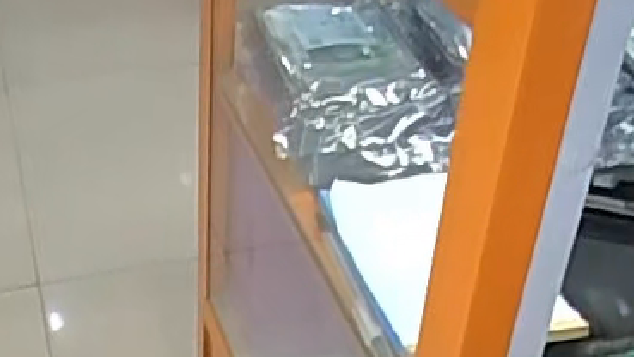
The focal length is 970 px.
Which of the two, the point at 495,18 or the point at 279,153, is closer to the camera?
the point at 495,18

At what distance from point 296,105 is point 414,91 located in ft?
0.304

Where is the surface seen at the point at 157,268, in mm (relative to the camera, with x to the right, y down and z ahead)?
(-240, 135, 1444)

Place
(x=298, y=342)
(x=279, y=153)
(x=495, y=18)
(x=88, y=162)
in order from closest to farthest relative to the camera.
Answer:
(x=495, y=18) < (x=279, y=153) < (x=298, y=342) < (x=88, y=162)

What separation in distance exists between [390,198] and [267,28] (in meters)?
0.164

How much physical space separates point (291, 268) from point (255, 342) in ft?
0.263

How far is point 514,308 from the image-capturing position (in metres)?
0.472

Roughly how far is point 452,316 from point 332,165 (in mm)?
234

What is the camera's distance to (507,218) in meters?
0.439

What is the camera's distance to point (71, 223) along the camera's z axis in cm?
180.7

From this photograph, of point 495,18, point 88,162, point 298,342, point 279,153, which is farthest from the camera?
point 88,162

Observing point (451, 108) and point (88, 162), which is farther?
point (88, 162)

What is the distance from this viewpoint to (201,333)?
104.5cm

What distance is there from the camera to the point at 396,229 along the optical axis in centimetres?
71.9

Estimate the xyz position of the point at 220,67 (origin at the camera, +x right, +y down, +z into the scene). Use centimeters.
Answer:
(-8.3, -9.6, 82.8)

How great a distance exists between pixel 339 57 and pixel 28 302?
0.827m

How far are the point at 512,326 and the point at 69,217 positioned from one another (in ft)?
4.724

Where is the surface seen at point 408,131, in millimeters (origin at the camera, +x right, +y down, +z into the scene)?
(65, -35, 718)

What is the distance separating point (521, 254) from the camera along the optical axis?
0.453 meters

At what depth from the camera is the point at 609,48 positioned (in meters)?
0.394

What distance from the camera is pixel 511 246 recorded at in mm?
450

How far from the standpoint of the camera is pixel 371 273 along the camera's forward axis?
737 mm

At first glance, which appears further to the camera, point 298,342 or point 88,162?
point 88,162
